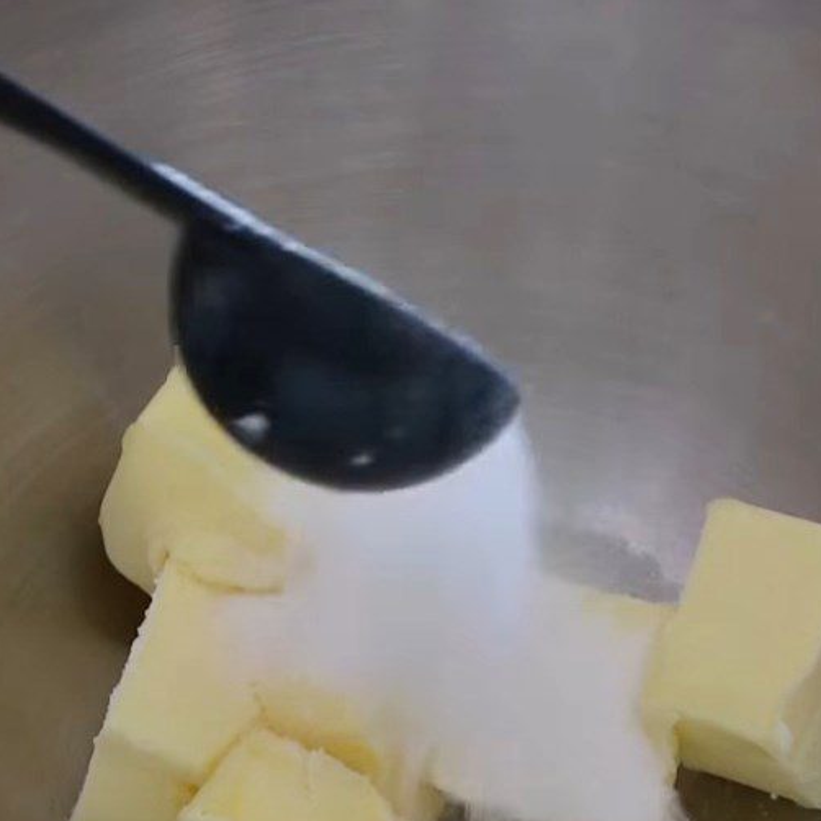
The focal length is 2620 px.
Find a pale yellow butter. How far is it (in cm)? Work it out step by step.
Pixel: (776, 651)
Edge pixels: (736, 779), (818, 524)
Apparent size = √((818 − 736)² + (779 − 524)²) = 268 px
Physical size ≈ 4.0 cm
Distance from the camera = focal length × physical size / apparent size = 2620 × 4.0 / 268 = 39.1 cm
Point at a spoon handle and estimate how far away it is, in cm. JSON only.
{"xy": [38, 116], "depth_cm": 31.8}
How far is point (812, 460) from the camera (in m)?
0.43
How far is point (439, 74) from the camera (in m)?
0.44
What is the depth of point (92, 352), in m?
0.43
